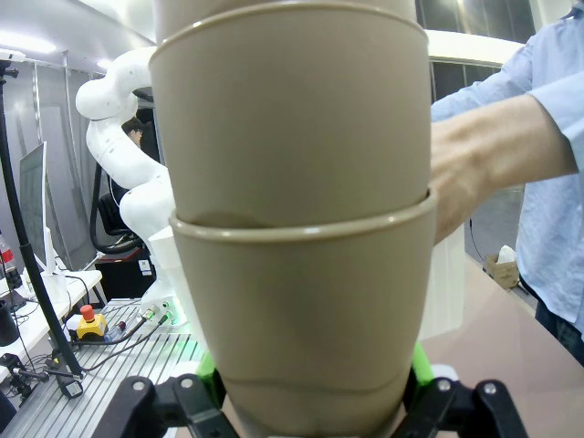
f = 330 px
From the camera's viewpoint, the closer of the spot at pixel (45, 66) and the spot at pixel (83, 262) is the spot at pixel (45, 66).
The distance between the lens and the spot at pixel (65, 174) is 3.41 metres.
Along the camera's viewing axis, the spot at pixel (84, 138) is 3.85 metres out.
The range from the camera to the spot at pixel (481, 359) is 0.41 metres.
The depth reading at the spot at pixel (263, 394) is 0.08 metres.
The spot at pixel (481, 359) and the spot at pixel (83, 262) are 4.54 metres apart.
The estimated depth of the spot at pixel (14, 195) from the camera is 0.39 metres.
